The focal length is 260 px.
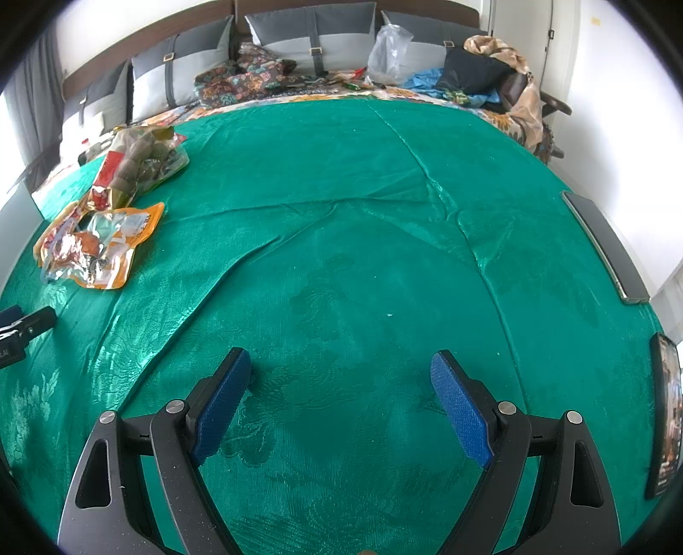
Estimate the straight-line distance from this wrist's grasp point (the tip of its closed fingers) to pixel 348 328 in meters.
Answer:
0.014

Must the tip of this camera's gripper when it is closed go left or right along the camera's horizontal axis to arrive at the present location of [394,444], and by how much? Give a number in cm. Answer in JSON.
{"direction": "right", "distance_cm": 2.3}

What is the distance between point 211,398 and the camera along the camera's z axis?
0.076 m

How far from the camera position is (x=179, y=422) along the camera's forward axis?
6.2 cm

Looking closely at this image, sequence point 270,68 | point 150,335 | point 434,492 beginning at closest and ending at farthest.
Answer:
point 434,492, point 150,335, point 270,68

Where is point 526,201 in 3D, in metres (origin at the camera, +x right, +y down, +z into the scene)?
(0.193, -0.085, 0.212)

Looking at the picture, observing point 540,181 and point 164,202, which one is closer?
point 164,202

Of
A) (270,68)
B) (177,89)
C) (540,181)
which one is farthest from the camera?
(177,89)

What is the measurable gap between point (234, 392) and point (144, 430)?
0.135 feet

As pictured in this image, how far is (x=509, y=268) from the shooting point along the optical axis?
0.157m

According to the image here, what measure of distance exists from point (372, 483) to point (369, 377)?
0.050 m

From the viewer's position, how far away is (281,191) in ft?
0.674

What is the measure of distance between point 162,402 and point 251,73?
3.282 feet

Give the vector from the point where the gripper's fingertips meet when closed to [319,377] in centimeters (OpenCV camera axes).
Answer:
(-1.0, 0.7, -1.3)

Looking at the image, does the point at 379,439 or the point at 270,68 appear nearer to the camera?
the point at 379,439

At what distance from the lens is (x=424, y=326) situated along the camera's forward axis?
132mm

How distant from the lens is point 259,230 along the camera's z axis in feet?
0.579

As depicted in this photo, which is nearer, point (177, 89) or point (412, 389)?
point (412, 389)

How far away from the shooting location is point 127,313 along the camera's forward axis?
13.3cm

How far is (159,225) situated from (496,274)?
265 mm

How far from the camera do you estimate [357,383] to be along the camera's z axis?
0.376ft

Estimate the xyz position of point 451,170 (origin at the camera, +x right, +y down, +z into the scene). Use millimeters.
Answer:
(117, -117, 237)

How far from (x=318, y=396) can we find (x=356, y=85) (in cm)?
100.9

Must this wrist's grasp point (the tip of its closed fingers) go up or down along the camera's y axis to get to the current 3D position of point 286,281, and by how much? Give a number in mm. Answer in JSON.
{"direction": "up", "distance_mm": 38}

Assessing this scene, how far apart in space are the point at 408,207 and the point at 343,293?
9.5 cm

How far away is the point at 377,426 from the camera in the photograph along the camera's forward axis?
10.2 centimetres

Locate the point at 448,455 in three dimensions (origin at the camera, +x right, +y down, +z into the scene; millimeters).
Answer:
(48, 76, 92)
